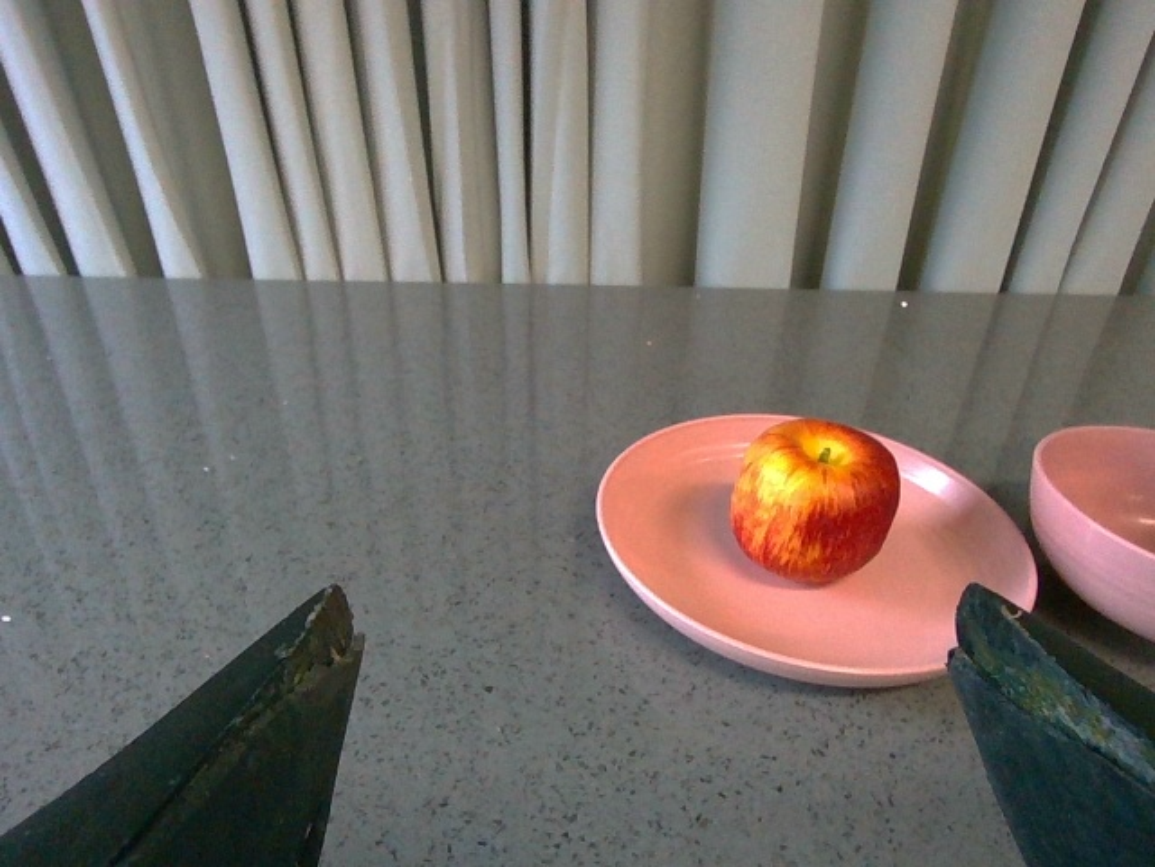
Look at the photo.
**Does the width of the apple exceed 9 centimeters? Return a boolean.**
False

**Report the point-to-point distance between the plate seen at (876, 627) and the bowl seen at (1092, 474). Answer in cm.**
15.5 centimeters.

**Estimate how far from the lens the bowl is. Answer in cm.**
35.9 centimeters.

